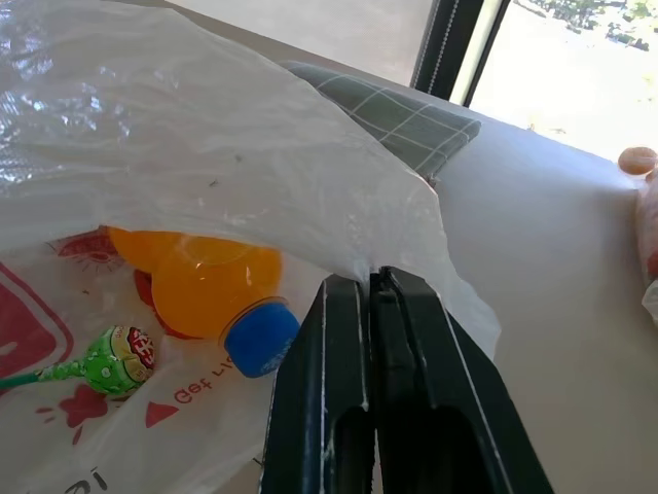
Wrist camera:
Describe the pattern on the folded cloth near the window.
White grid lines
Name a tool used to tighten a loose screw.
A screwdriver
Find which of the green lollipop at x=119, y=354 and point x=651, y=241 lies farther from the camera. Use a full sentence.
In this photo, of the green lollipop at x=119, y=354 and point x=651, y=241, the more distant one is point x=651, y=241.
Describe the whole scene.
A black gripper is pinching the edge of a whitish plastic bag on a pale surface beside a window. Inside the open bag are a bottle and a wrapped sweet on a stick. A folded cloth lies behind the bag, and something pinkish is partly visible at the right edge.
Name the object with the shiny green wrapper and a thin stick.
A lollipop
